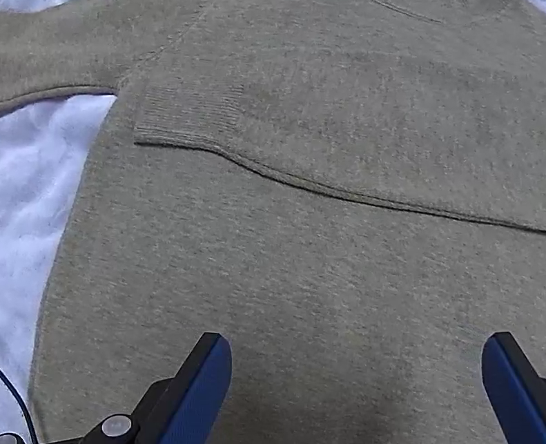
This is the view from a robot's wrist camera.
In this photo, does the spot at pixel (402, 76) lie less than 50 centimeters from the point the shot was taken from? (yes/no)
yes
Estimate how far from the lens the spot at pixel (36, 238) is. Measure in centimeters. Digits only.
29.2
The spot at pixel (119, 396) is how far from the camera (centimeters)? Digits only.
24.8
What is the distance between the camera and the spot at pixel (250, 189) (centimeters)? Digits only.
27.4
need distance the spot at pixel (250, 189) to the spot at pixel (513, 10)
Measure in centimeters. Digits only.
27.4
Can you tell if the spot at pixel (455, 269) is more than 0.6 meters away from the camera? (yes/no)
no
